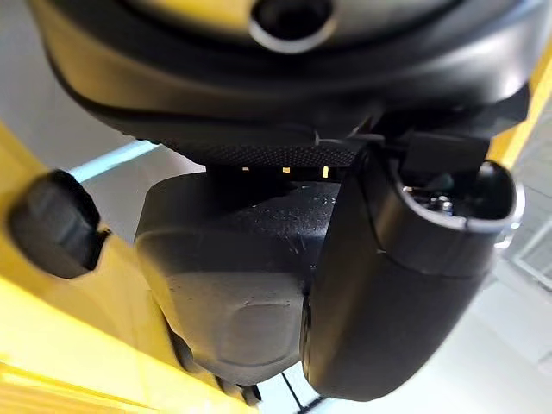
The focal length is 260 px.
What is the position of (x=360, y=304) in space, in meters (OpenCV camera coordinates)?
(0.021, 0.025, 0.075)

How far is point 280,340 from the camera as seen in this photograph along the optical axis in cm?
12.7

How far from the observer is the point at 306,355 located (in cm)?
10.6

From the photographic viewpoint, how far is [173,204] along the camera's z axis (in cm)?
10.2

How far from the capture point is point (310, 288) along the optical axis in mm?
101

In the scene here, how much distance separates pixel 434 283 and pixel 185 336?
4.90 inches

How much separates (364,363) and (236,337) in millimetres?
68

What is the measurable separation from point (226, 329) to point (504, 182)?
12.3 centimetres

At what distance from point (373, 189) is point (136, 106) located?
0.183 ft

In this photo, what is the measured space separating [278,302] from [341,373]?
0.035 m

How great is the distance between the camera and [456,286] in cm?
6.3

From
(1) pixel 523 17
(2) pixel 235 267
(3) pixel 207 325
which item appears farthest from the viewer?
(3) pixel 207 325

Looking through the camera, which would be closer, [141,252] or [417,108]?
[417,108]

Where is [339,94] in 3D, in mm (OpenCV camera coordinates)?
(10, -24, 50)

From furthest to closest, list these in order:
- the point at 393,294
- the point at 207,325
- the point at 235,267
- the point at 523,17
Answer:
the point at 207,325, the point at 235,267, the point at 393,294, the point at 523,17

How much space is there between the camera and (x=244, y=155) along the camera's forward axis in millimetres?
79

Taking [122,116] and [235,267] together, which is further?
[235,267]

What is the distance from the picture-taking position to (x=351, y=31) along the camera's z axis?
0.147ft

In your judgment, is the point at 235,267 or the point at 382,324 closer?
the point at 382,324

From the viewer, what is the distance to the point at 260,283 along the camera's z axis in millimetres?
105

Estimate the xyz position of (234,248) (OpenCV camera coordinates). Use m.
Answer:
(-0.020, 0.012, 0.098)

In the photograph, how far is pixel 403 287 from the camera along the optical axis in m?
0.066

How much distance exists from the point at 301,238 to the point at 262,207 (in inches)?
0.79
